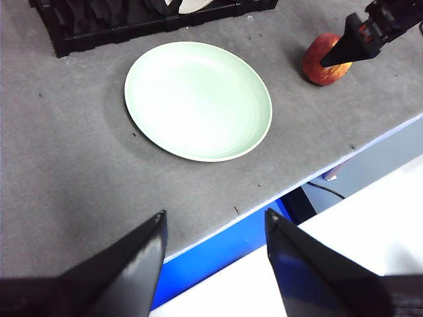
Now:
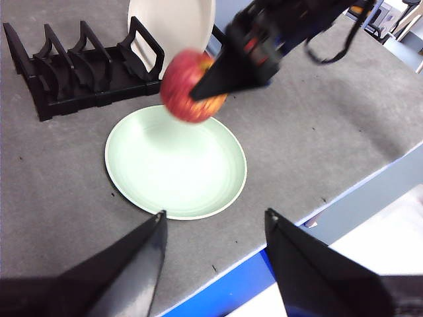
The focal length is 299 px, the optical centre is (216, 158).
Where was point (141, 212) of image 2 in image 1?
[163, 153]
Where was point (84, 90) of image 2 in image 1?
[100, 24]
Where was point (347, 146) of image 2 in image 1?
[381, 91]
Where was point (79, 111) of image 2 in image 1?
[96, 47]
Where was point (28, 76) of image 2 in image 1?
[42, 6]
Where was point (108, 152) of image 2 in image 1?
[127, 91]
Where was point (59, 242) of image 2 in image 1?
[83, 178]
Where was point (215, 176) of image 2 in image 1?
[239, 119]
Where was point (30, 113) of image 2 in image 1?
[47, 49]
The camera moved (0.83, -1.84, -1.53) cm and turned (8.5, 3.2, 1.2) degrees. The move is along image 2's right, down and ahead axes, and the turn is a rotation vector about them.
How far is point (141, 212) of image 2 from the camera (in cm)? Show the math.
Same point in image 1: (163, 153)
Lens distortion: small
Corrected for the turn = (163, 153) rotated by (-8.5, -3.2, -1.2) degrees = (145, 199)
Disparity in y = 199 - 212 = -13 px
Pixels from centre = 199 - 158 = 41 px
Depth = (focal length * move down - pixels from centre * move ahead) / disparity = (299 * (-1.84) - 41 * (-1.53)) / (-13) = (-550.16 - (-62.73)) / (-13) = -487.43 / (-13) = 37.5 cm
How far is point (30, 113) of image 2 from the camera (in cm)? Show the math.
Same point in image 1: (47, 49)
Lens distortion: small
Corrected for the turn = (47, 49) rotated by (-8.5, -3.2, -1.2) degrees = (30, 98)
Disparity in y = 98 - 113 = -15 px
Pixels from centre = 98 - 158 = -60 px
Depth = (focal length * move down - pixels from centre * move ahead) / disparity = (299 * (-1.84) - (-60) * (-1.53)) / (-15) = (-550.16 - 91.8) / (-15) = -641.96 / (-15) = 42.8 cm
